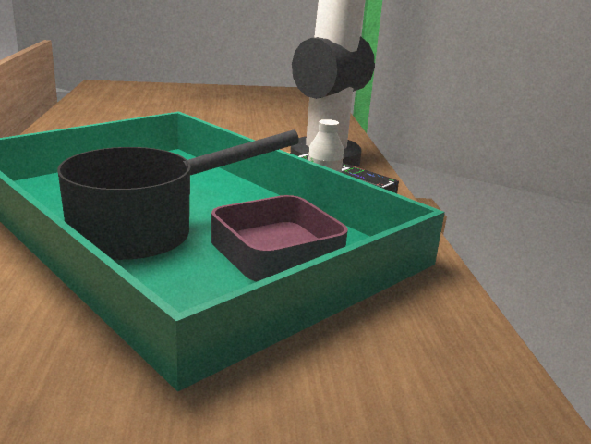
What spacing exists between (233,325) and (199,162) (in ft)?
1.05

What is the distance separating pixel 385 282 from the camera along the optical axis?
2.322 feet

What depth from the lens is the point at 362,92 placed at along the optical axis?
2.69 metres

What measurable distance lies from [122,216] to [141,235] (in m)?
0.04

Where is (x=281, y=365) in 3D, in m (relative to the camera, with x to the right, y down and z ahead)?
(-0.014, 0.138, 0.565)

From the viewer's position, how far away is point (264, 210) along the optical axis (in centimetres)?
83.1

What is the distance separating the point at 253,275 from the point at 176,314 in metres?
0.21

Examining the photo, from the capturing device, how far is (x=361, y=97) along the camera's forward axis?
2698 mm

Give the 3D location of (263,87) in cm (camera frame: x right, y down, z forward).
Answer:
(-9.5, -40.2, 175.5)

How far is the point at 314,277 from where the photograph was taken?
0.60 metres

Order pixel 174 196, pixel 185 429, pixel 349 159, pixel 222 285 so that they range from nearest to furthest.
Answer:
pixel 185 429 < pixel 222 285 < pixel 174 196 < pixel 349 159

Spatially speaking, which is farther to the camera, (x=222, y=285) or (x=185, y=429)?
(x=222, y=285)

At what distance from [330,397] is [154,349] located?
0.17 meters

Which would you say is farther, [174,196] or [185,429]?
[174,196]

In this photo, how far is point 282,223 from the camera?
85.2 centimetres

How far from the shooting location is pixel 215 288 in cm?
68.1

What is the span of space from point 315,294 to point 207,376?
144 millimetres

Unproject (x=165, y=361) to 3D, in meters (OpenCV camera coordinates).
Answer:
(-0.117, 0.125, 0.523)

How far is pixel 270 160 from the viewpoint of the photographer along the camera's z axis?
95.6 centimetres

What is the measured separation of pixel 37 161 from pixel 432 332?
696mm

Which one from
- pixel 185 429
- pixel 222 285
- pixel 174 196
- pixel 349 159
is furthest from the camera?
pixel 349 159

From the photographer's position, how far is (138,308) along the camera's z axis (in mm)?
539
